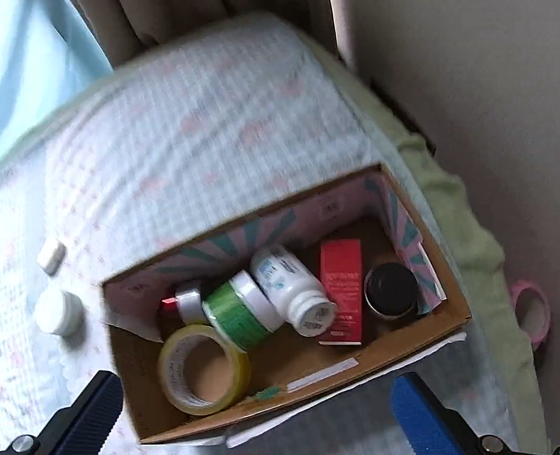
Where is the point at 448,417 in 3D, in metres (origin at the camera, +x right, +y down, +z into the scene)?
(0.051, 0.053, 0.071)

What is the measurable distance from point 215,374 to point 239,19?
71.4cm

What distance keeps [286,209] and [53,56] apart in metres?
0.92

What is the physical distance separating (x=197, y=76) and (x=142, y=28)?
0.901 feet

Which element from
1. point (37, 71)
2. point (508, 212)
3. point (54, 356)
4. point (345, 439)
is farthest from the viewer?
point (37, 71)

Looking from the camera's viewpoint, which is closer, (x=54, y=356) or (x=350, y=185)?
(x=350, y=185)

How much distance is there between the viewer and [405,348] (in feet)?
0.74

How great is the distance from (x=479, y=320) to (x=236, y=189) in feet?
1.13

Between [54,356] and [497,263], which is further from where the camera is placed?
[54,356]

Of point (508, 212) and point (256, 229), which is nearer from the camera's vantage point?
point (256, 229)

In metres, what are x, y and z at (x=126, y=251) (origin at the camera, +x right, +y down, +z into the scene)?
(-0.214, 0.028, 0.409)

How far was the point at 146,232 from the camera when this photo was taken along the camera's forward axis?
0.42m

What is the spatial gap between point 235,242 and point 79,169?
396mm

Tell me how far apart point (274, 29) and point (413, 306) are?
571 mm

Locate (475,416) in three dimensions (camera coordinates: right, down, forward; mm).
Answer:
(219, 189, 250)

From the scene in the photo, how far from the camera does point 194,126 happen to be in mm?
478

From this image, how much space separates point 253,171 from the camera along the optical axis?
16.75 inches

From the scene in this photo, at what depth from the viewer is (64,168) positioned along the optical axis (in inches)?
20.14

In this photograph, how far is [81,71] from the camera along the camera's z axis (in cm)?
76.7

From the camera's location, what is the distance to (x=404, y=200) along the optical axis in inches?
10.63

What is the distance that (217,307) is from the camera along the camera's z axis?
0.29 m

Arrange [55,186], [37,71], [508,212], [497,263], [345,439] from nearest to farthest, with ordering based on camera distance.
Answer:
[345,439] < [497,263] < [508,212] < [55,186] < [37,71]

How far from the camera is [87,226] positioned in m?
0.44
